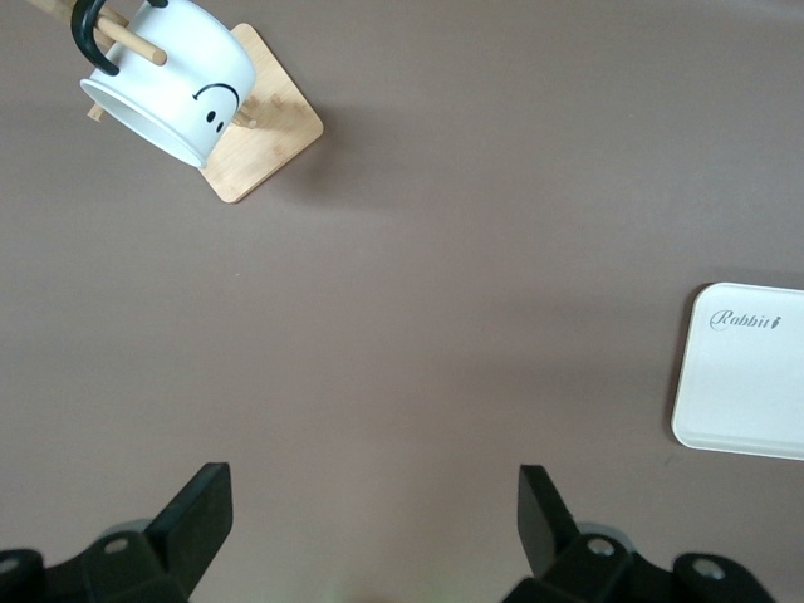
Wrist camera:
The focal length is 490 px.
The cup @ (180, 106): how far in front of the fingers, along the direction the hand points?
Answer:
About 0.185 metres
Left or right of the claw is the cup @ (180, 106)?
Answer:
Left
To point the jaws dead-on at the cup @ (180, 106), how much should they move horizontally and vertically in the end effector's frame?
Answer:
0.146 metres to the left, 0.185 metres up
